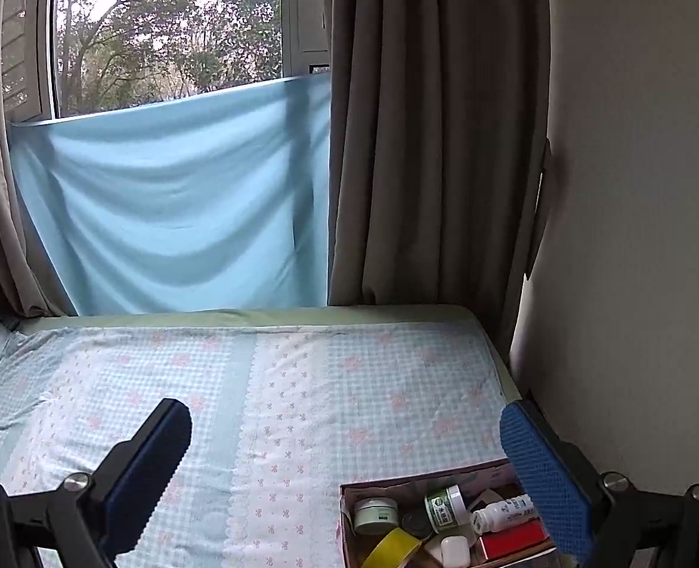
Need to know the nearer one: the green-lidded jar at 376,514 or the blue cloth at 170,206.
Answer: the green-lidded jar
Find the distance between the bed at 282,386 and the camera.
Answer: 77.6 cm
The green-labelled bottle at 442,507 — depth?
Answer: 45.5 cm
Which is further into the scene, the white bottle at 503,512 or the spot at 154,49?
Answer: the spot at 154,49
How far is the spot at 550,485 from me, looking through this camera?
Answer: 7.6 cm
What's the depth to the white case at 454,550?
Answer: 42.3 cm
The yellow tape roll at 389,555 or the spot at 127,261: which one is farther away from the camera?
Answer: the spot at 127,261
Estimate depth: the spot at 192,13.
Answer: 81.0 cm
